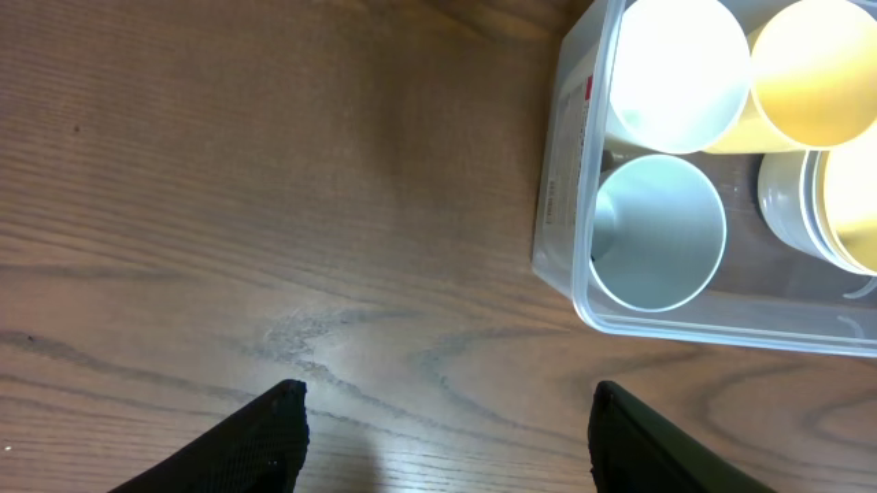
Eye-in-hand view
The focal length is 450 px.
The distance separating the yellow cup at (811, 104) from the fingertips is 28 cm.
The left/right displacement of the container at (781, 301) relative to the tool tip is 25 cm right.
